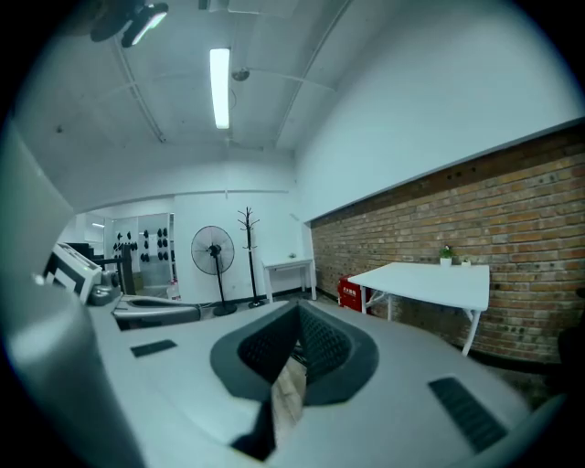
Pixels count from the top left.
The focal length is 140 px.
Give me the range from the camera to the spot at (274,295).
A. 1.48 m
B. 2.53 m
B
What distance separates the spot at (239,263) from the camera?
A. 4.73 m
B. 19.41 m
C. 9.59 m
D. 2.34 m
D
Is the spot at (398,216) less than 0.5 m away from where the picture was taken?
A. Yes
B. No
B
